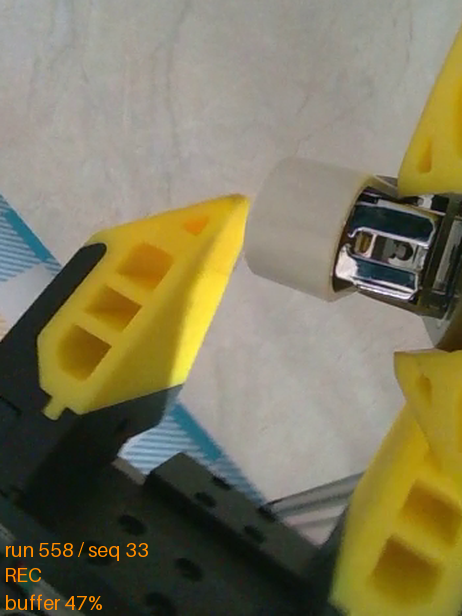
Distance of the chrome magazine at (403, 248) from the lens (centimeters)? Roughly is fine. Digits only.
8

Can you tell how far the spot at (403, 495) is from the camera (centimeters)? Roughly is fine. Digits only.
10

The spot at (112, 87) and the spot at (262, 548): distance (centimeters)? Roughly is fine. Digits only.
39

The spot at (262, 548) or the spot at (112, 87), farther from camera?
spot at (112, 87)

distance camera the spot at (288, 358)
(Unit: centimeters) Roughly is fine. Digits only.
45

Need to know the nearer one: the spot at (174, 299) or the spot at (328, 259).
spot at (328, 259)

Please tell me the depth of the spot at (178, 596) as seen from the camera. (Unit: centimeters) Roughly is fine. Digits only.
11

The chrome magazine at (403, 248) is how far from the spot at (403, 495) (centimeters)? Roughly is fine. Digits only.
5

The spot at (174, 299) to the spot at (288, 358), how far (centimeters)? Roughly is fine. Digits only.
35

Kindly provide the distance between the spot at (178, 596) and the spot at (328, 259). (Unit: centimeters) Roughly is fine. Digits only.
7

